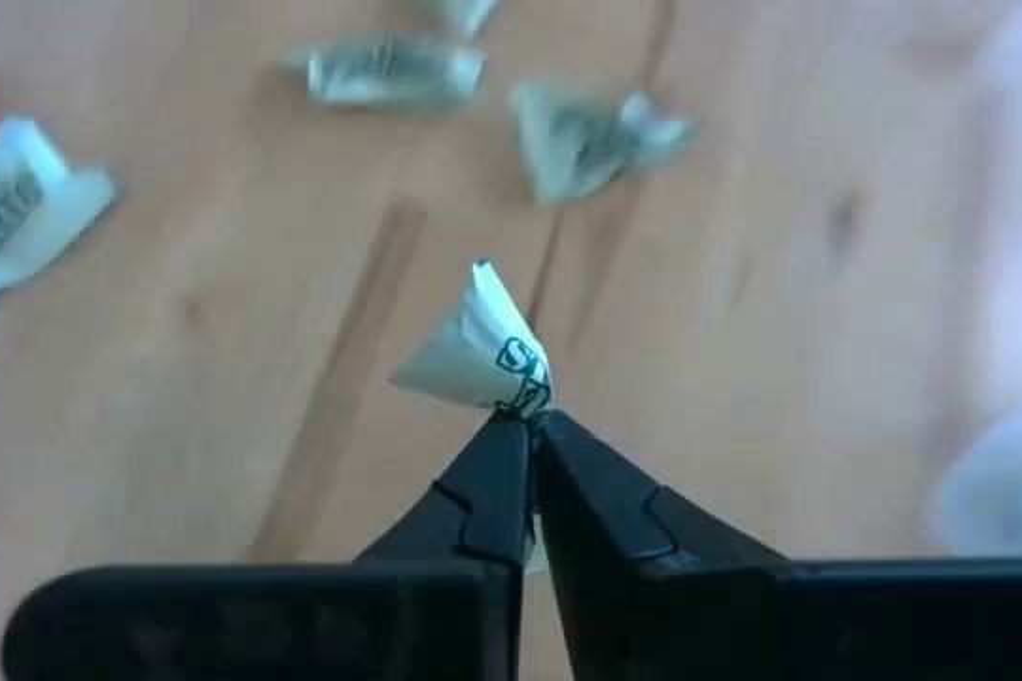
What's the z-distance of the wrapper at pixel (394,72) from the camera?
The distance between the lens and the wrapper at pixel (394,72) is 6.4 in.
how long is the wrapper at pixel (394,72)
The object referred to as the wrapper at pixel (394,72) is roughly 2.0 in long.
